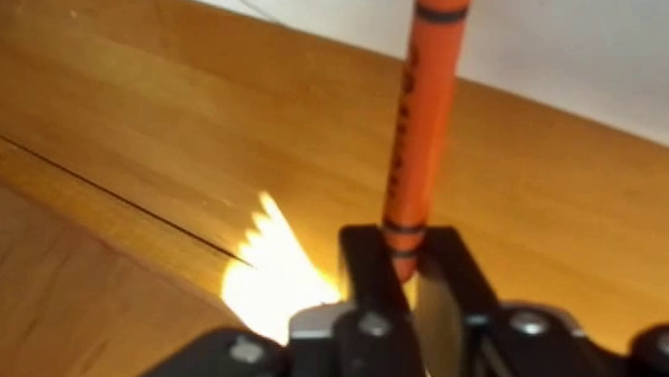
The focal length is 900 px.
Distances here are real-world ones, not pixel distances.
range the point at (455, 142) to the point at (325, 240)	4.6 inches
the orange-red crayon near (430, 78) or the point at (239, 47) in front	the orange-red crayon near (430, 78)
the point at (109, 352) or the point at (325, 240) farther away	the point at (109, 352)
est. distance the orange-red crayon near (430, 78) to the point at (546, 10)	0.8 inches
the point at (393, 309) to the point at (109, 352) dist	13.9 inches
estimated depth of the point at (455, 142)	7.4 inches
distance from camera to the point at (546, 10)	5.4 inches
